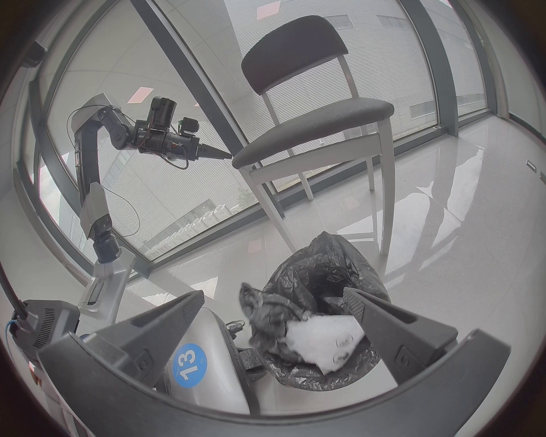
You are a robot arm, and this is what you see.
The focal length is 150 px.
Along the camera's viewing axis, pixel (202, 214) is 0.951 meters out.
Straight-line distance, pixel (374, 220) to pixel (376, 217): 0.017 meters.
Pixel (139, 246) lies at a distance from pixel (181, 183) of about 0.892 meters.
